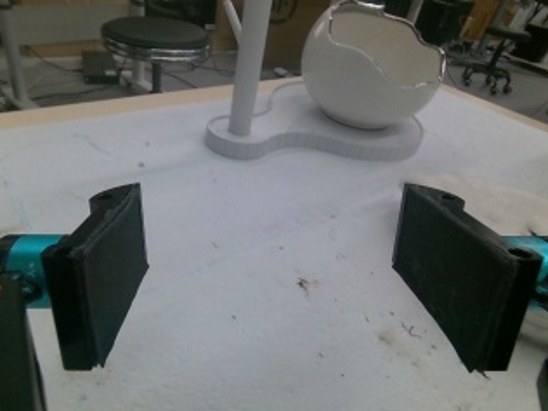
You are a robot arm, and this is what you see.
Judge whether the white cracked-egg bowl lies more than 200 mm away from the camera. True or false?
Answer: True.
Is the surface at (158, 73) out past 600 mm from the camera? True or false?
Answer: True.
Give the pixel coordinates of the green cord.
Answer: No green cord in view.
